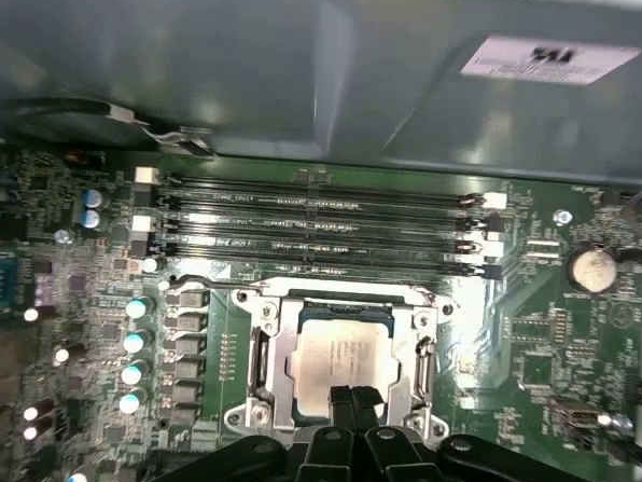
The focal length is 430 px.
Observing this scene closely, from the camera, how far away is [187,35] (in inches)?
3.73

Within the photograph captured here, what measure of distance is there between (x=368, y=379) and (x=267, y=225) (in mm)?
81

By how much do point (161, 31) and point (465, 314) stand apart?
0.166 meters

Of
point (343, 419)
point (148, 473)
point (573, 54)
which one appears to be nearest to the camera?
point (573, 54)

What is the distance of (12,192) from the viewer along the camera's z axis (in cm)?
19.0

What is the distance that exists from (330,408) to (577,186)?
0.154 meters

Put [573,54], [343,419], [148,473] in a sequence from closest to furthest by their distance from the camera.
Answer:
[573,54]
[343,419]
[148,473]

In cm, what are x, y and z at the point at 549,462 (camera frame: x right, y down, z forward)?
(10.8, 10.4, 19.7)

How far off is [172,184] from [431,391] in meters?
0.147

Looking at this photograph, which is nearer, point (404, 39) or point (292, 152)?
point (404, 39)

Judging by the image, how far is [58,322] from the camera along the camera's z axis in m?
0.192

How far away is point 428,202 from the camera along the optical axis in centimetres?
19.5

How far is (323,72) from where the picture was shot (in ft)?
0.345

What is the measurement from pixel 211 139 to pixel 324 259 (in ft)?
0.236

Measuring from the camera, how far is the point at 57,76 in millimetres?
124

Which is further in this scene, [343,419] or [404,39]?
[343,419]

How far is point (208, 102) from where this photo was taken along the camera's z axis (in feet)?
0.456

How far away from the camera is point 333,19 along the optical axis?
0.265 feet

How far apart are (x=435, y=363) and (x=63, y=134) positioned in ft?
0.606

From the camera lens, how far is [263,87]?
0.121 meters

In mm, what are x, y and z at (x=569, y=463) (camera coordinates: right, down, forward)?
(117, 105, 198)

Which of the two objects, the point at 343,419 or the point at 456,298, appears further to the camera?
the point at 456,298

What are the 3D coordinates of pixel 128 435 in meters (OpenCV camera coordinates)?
(-0.087, 0.088, 0.192)
